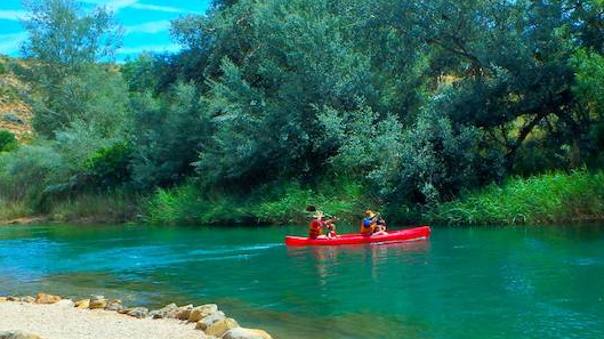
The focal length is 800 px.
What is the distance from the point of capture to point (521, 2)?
1132 inches

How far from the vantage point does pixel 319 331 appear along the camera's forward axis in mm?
11381

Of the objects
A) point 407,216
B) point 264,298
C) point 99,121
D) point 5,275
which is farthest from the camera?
point 99,121

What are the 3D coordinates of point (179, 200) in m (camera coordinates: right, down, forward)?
(-5.15, 1.30, 33.76)

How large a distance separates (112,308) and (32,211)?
90.5 ft

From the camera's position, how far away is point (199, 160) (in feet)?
116

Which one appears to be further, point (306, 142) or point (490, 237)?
point (306, 142)

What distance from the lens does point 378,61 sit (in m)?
31.7

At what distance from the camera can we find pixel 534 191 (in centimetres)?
2569

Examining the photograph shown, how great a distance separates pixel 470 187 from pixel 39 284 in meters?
15.3

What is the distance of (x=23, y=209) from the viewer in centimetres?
3863

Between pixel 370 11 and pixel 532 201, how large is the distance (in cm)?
1036

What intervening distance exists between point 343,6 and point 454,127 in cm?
802

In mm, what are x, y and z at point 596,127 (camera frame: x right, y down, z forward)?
(8529, -1224, 23094)

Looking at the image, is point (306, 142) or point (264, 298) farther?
point (306, 142)

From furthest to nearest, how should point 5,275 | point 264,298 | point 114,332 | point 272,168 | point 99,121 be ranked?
point 99,121, point 272,168, point 5,275, point 264,298, point 114,332

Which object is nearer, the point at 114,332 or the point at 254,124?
the point at 114,332

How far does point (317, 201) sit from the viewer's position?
30164mm

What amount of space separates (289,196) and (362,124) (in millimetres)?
4000

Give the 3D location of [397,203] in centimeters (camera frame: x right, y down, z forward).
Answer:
(334, 119, 2783)

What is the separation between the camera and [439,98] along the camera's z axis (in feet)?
95.3

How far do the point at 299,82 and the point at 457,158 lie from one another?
7173 millimetres

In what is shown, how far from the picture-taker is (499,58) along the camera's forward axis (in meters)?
28.0
